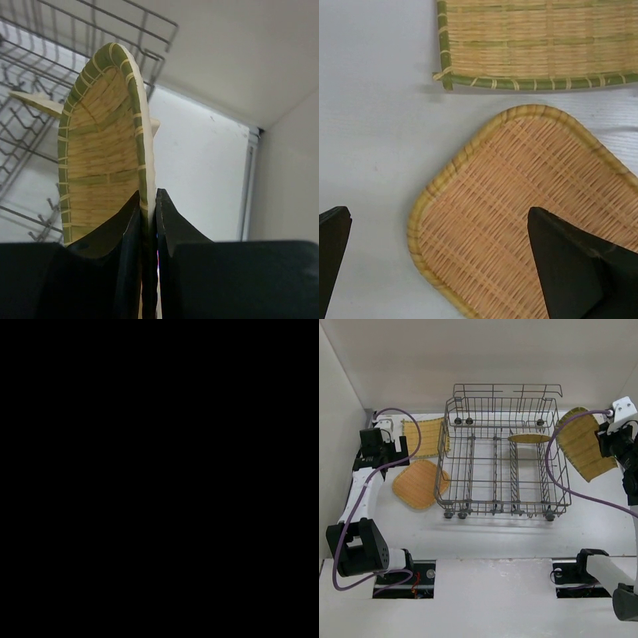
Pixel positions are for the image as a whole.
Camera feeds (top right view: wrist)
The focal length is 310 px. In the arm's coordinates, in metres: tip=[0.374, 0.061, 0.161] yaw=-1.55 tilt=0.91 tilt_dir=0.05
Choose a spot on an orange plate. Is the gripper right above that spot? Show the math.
Orange plate: pixel (507, 231)
Going straight down, the gripper lands at: (454, 200)
Error right in the picture: about 0.049 m
Error up in the picture: about -0.031 m
Picture right, in the arm's axes = (cos(yaw), sin(yaw)) = (cos(-1.55), sin(-1.55)) = (0.021, -1.000)
Picture up, in the arm's axes = (-sin(yaw), cos(yaw)) = (1.000, 0.021)
Move = error right * picture right + error up * picture up = 0.049 * (0.021, -1.000) + (-0.031) * (1.000, 0.021) = (-0.030, -0.050) m
Goal = tip + move = (0.374, 0.061) + (-0.030, -0.050) = (0.344, 0.011) m
Length of the move = sqrt((-0.030)^2 + (-0.050)^2) = 0.058 m
Lined up (within 0.02 m)? 0.058 >= 0.02, so no
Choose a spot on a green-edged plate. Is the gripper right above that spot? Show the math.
Green-edged plate: pixel (554, 35)
Going straight down, the gripper lands at: (454, 200)
Error right in the picture: about 0.094 m
Error up in the picture: about 0.153 m
Picture right, in the arm's axes = (cos(yaw), sin(yaw)) = (cos(-1.55), sin(-1.55)) = (0.021, -1.000)
Picture up, in the arm's axes = (-sin(yaw), cos(yaw)) = (1.000, 0.021)
Move = error right * picture right + error up * picture up = 0.094 * (0.021, -1.000) + 0.153 * (1.000, 0.021) = (0.155, -0.091) m
Goal = tip + move = (0.374, 0.061) + (0.155, -0.091) = (0.529, -0.030) m
Length of the move = sqrt(0.155^2 + (-0.091)^2) = 0.180 m
Lined up (within 0.02 m)? 0.180 >= 0.02, so no
